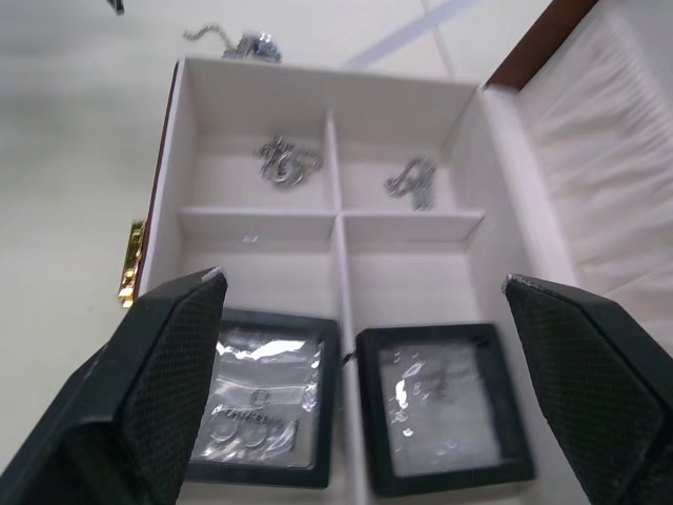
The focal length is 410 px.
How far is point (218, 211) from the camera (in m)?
0.192
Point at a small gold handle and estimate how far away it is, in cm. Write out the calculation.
Pixel: (134, 249)
Edge pixels: (124, 307), (138, 221)
Apparent size = √((138 - 124)² + (307 - 221)²) = 87 px
Actual size ≈ 3.6 cm
Distance = focal length · actual size / apparent size = 410 · 3.6 / 87 = 17.0 cm
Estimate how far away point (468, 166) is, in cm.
22.9
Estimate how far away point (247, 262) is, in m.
0.206
